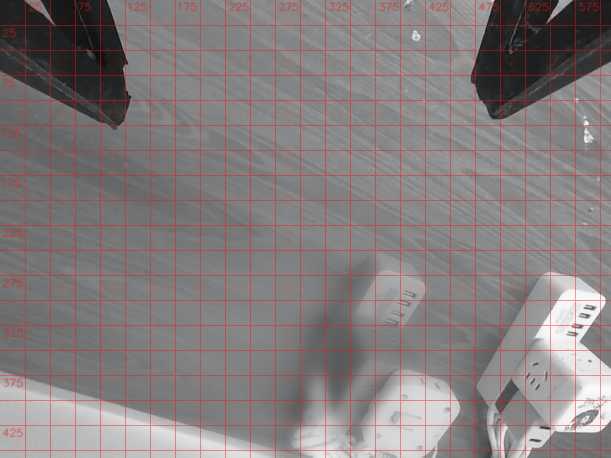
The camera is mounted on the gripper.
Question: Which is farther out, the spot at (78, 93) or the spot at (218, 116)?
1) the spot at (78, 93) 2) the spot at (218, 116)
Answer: 2

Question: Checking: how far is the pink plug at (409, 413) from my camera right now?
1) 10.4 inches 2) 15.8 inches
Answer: 1

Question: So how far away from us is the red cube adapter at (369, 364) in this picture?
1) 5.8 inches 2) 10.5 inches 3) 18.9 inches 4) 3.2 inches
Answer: 2

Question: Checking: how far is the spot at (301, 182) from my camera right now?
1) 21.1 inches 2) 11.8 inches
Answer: 2

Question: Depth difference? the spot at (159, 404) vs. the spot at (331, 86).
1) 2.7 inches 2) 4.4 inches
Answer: 2

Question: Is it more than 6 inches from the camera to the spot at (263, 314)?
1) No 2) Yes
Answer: 2

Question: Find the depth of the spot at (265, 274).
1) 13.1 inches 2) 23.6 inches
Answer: 1

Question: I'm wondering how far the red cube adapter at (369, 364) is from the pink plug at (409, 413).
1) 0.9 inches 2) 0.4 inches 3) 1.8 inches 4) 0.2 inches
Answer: 3

